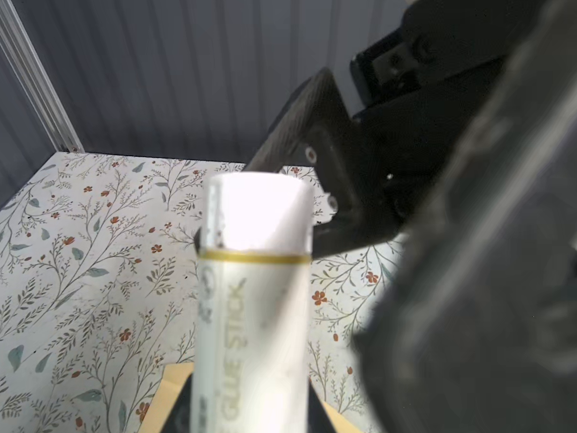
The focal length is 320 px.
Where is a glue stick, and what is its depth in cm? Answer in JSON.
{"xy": [252, 315], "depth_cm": 6.2}
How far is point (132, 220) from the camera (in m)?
0.54
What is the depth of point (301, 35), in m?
0.49
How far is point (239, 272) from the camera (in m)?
0.06
